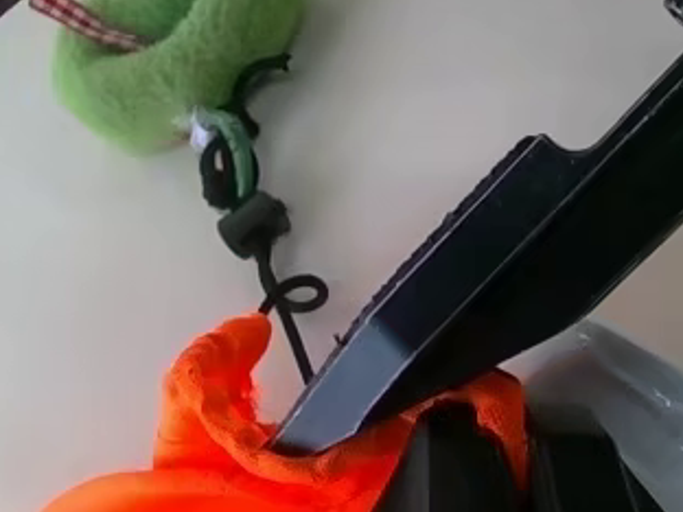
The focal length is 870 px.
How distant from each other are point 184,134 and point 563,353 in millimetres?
133

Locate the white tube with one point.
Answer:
(679, 447)

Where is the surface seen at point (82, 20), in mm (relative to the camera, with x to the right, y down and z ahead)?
(-61, -55, 219)

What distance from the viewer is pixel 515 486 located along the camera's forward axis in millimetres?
76

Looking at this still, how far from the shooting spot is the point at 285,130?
0.197m

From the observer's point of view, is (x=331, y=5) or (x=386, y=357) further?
(x=331, y=5)

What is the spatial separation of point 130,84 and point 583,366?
146 mm

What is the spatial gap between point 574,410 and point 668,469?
0.039ft

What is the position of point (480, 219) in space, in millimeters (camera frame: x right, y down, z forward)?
(14, -3, 86)

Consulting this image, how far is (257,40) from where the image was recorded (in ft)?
0.680

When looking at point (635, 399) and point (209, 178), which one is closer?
point (635, 399)

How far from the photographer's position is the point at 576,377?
10.0 centimetres

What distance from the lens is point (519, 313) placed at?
3.47 inches

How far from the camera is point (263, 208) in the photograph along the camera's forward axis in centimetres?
18.3

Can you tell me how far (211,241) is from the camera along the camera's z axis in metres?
0.194

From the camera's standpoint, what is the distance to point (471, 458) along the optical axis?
0.079 metres

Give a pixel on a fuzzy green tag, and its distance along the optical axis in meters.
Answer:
[187,22], 0.207 meters
